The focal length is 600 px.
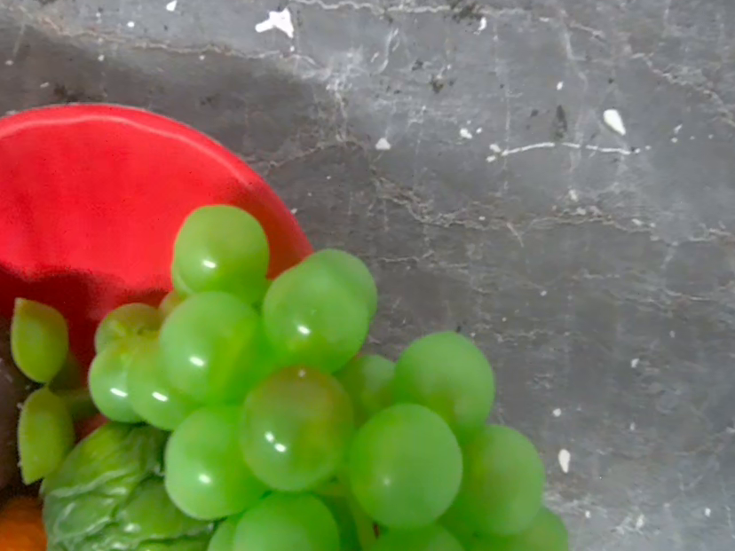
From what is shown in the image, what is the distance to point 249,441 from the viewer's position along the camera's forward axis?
0.312 ft

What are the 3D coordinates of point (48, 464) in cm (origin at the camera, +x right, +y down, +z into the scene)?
(-7.3, 4.1, 13.9)

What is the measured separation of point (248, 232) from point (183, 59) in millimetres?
90

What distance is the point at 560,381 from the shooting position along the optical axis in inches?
7.53

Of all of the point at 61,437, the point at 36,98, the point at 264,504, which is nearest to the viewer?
the point at 264,504

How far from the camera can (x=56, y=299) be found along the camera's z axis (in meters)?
0.165

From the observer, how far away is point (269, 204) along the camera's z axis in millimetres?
136

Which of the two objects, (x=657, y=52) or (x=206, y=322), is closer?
(x=206, y=322)

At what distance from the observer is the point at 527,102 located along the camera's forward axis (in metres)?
0.194

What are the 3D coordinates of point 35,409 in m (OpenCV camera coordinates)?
(-0.075, 0.029, 0.139)

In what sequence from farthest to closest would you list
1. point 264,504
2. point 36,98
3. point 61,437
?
point 36,98, point 61,437, point 264,504

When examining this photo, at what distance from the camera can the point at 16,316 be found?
142 mm

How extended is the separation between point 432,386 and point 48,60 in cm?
15.0

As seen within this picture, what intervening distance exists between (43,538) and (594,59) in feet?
0.669

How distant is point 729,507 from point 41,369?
0.214m

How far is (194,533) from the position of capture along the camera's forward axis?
0.391 feet

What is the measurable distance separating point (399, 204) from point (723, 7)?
0.130 meters

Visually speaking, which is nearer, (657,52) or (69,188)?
(69,188)

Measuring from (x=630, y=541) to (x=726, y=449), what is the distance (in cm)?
4.5

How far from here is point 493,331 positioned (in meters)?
0.190

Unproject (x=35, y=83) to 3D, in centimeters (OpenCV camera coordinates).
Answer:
(-9.6, -5.1, 18.2)

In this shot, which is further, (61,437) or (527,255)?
(527,255)

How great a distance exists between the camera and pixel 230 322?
0.105m
